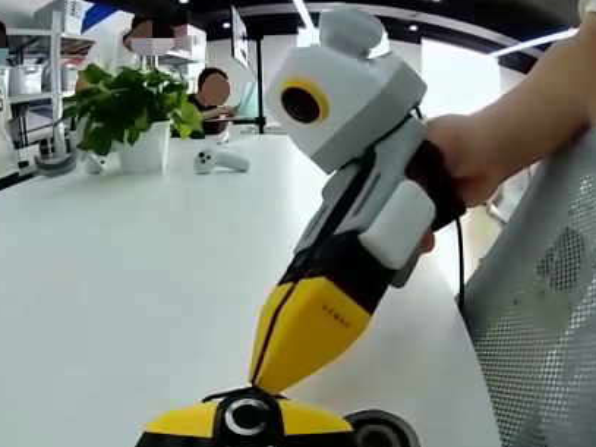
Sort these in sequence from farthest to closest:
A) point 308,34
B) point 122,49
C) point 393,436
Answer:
point 308,34, point 122,49, point 393,436

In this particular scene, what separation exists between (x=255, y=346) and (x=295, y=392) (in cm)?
4.1

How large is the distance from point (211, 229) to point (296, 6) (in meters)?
4.783

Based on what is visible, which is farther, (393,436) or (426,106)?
(426,106)

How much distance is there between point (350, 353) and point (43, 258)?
334 mm

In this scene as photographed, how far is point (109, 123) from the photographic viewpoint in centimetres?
61.4

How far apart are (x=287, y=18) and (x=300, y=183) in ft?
18.193

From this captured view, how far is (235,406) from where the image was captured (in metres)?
0.101

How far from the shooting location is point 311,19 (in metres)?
4.471

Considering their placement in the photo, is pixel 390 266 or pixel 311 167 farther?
pixel 311 167

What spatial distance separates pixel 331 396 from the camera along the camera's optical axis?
14.4 centimetres

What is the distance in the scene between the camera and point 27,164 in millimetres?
1631

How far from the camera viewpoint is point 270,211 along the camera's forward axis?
0.429 metres

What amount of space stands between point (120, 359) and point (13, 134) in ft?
9.496

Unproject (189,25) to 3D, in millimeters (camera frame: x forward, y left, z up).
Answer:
(3974, 1563, 3217)

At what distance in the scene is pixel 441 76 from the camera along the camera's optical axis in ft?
15.919

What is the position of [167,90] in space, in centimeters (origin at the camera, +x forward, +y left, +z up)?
(65.9, 30.3, 33.6)

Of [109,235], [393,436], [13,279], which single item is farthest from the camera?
[109,235]

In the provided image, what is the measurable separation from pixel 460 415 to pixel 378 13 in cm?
559.5

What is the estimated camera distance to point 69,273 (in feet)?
0.778

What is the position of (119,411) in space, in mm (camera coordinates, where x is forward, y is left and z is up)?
(116, 89, -94)

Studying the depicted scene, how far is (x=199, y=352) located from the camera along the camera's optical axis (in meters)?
0.167

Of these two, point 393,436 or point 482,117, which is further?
point 482,117
